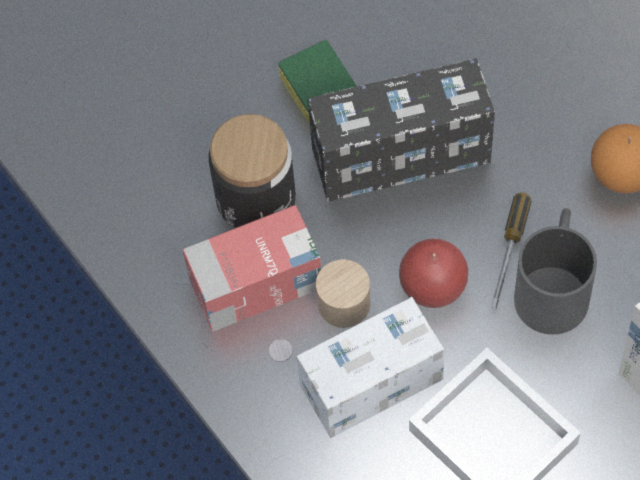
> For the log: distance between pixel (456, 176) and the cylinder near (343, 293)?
0.19 meters.
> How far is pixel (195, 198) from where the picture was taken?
2.03 meters.
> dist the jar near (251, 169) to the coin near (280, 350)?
0.18 meters.
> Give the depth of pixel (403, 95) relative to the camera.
1.95 meters.
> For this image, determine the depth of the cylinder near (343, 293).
1.92 meters.
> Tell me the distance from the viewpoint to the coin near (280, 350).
1.95 meters.
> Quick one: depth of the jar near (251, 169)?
1.92 meters.
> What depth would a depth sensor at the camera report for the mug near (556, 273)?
1.97 meters.
